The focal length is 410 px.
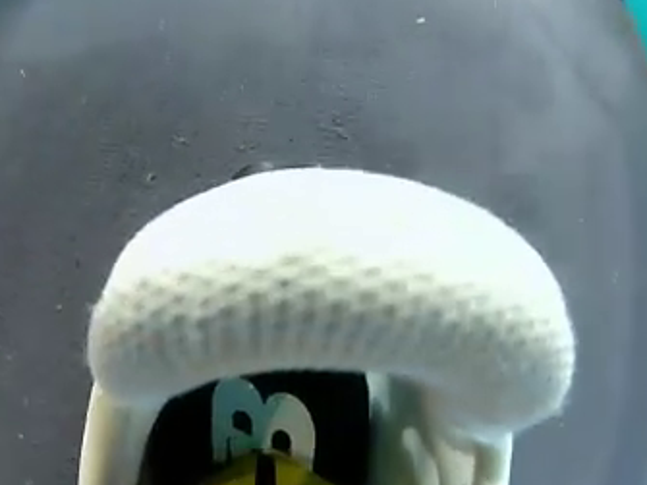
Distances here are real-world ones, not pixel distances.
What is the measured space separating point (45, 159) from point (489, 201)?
182 mm

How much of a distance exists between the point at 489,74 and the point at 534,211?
0.230 feet

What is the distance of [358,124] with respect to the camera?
0.516 ft

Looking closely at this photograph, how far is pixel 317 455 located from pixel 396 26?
18.2cm

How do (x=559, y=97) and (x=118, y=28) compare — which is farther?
(x=559, y=97)

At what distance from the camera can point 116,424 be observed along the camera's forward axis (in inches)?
2.62

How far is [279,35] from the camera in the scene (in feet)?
0.526

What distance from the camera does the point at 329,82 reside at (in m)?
0.159

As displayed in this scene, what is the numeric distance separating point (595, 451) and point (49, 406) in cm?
25.0

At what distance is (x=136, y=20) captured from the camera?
0.151 m

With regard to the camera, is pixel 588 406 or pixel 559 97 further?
pixel 559 97

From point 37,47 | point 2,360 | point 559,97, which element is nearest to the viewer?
point 2,360

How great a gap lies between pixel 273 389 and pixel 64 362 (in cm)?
8.0

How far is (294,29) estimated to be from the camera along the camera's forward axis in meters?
0.162

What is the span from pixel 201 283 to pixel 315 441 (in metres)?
0.074

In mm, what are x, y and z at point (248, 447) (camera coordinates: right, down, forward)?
(-20, 56, 99)

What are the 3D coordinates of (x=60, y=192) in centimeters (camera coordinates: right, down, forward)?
(-9.8, -2.3, 13.1)

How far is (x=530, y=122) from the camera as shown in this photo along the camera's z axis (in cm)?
17.8

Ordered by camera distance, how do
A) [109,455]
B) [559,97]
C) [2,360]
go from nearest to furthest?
[109,455]
[2,360]
[559,97]

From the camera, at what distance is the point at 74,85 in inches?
5.50

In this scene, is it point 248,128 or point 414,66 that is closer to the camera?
point 248,128

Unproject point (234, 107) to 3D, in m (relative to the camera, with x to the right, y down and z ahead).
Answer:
(-0.033, -0.053, 0.149)

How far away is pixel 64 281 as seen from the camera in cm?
12.5
